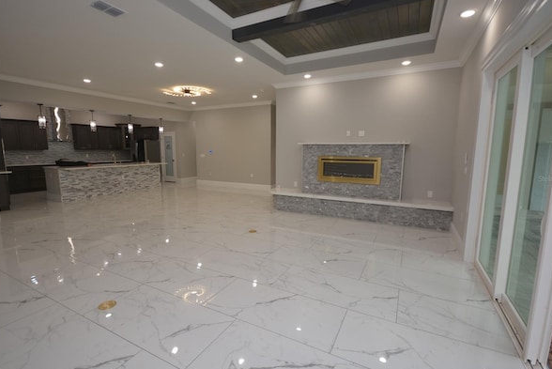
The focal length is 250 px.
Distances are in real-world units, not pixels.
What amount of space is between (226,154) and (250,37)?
5414 millimetres

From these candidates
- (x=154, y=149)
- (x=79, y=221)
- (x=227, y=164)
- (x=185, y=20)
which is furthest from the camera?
(x=154, y=149)

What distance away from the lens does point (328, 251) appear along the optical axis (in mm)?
3443

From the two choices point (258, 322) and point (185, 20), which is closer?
point (258, 322)

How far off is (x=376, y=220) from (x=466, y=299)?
2362mm

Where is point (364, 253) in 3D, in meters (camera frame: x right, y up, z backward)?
(1.17, -0.90, -3.38)

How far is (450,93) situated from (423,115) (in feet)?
1.67

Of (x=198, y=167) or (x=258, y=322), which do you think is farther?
(x=198, y=167)

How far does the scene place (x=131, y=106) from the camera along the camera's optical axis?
7.36 meters

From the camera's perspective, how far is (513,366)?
65.7 inches

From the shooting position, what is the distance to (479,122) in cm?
288

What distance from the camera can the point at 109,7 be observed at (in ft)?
8.56

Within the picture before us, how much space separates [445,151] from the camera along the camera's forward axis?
447cm

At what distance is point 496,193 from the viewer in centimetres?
272

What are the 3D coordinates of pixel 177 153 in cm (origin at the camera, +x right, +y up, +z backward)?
(-379, 120, -959)

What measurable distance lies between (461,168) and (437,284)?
189cm

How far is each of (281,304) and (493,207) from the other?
2497 millimetres

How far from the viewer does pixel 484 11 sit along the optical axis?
8.73 ft

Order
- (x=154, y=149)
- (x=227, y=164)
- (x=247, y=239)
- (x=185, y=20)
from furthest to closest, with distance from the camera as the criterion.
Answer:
1. (x=154, y=149)
2. (x=227, y=164)
3. (x=247, y=239)
4. (x=185, y=20)

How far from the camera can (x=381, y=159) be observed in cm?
480

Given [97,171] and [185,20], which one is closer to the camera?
[185,20]

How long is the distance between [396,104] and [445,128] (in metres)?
0.92

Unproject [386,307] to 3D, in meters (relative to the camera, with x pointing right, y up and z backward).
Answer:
(0.96, -1.07, -2.24)
